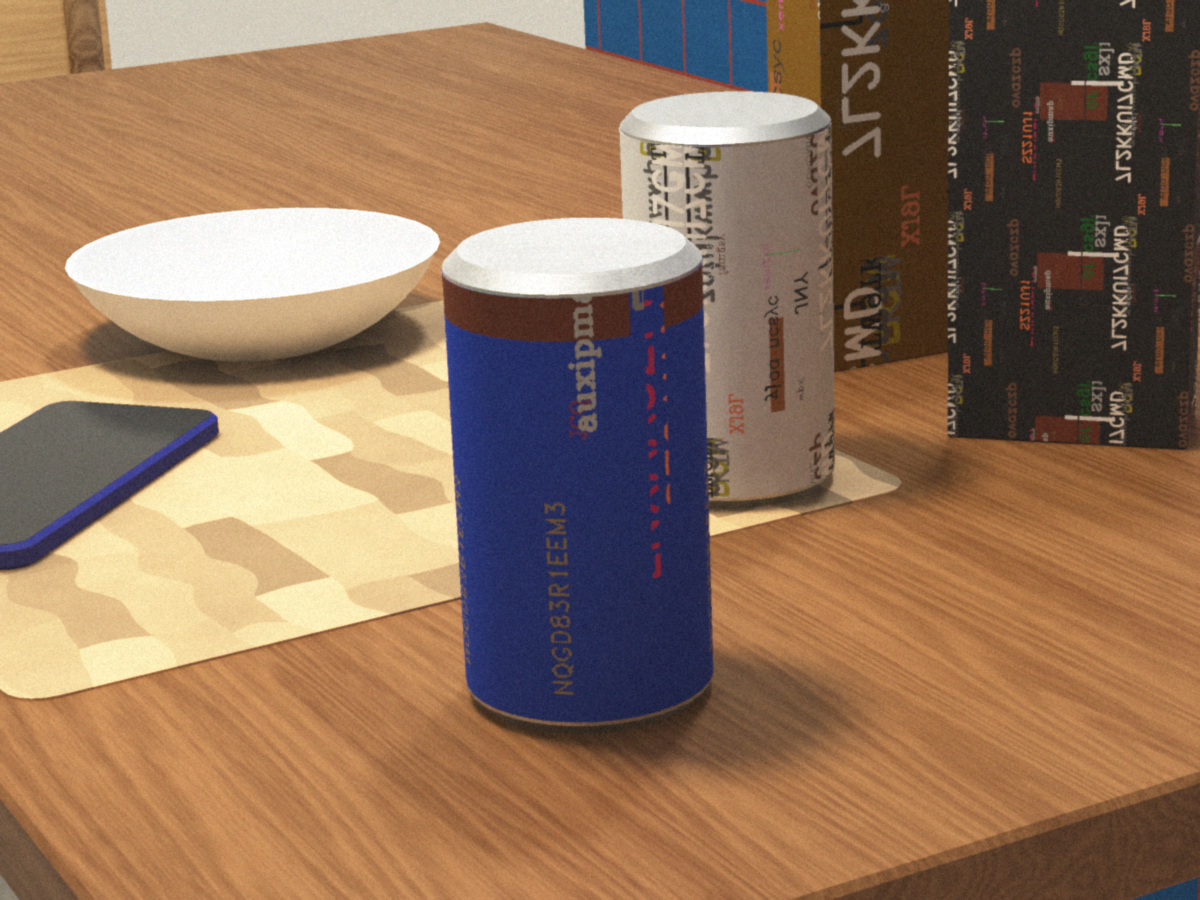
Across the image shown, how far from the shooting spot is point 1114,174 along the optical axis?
0.842m

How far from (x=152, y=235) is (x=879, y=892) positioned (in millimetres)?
571

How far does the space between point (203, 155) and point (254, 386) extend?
1.432ft

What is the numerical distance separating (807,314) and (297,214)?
343 mm

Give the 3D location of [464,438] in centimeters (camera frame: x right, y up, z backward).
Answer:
(-3.4, 0.3, -65.9)

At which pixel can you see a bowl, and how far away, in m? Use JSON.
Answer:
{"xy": [250, 270], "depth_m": 1.082}

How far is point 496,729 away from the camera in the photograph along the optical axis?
676 millimetres

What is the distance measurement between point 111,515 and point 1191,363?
358 millimetres

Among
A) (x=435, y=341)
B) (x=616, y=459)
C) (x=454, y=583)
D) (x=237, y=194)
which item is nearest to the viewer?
(x=616, y=459)

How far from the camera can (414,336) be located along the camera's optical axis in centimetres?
102.9

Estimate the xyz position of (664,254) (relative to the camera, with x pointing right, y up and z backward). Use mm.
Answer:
(16, 48, -646)

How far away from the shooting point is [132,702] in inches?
27.60

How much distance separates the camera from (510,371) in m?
0.640

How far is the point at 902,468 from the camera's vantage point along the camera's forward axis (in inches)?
33.79

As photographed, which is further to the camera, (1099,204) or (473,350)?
(1099,204)

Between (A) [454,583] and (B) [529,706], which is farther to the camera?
(A) [454,583]

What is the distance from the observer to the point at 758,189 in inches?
31.09

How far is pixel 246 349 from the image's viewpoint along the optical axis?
0.983 m
